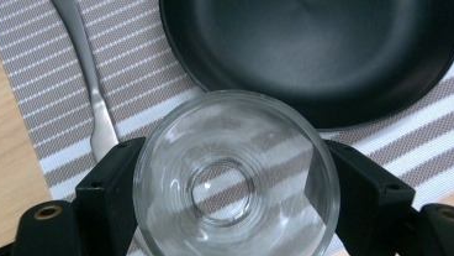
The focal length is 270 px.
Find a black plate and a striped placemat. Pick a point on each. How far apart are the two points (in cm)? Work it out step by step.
Black plate: at (348, 58), depth ≈ 19.3 cm
Striped placemat: at (416, 142), depth ≈ 18.8 cm
Gap across the image ≈ 7.6 cm
Depth gap = 19.3 - 18.8 = 0.5 cm
Distance = sqrt(gap across the image^2 + depth gap^2) = sqrt(7.6^2 + 0.5^2) = 7.6 cm
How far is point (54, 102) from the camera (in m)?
0.205
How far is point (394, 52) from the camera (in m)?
0.189
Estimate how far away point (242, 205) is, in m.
0.177
